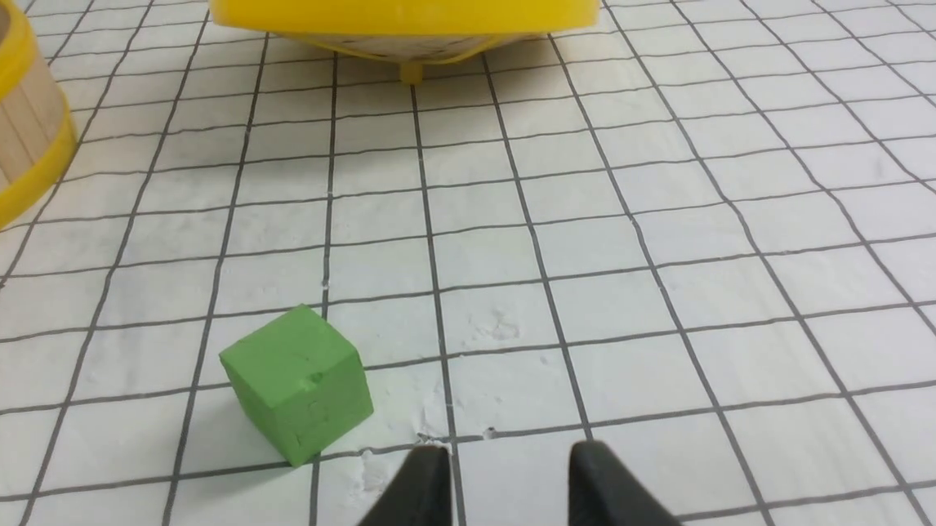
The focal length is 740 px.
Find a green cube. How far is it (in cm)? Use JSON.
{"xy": [292, 366], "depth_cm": 24.1}
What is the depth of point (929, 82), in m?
0.42
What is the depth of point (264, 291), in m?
0.32
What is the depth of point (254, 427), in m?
0.27
